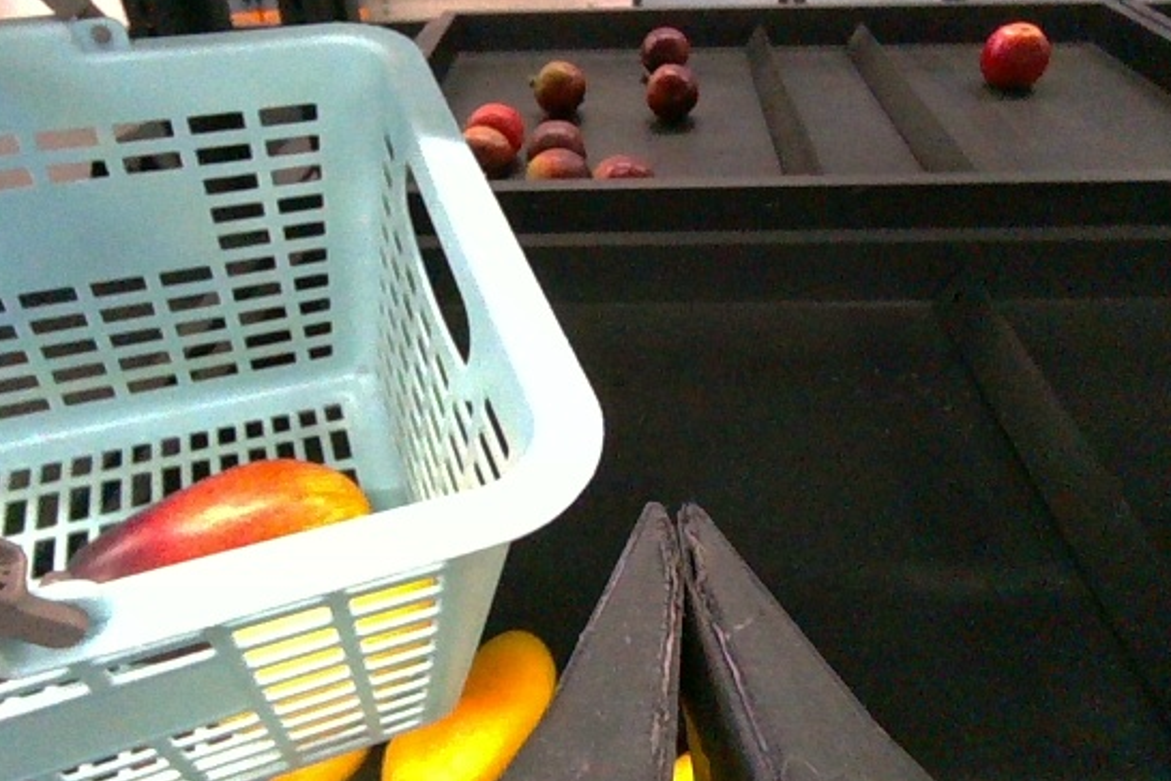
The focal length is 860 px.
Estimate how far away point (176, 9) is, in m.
0.823
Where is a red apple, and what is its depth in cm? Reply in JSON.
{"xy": [1015, 56], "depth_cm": 127.6}
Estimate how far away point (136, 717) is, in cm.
22.2
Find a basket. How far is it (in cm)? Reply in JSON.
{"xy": [176, 286], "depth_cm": 40.9}
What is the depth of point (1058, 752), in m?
0.477
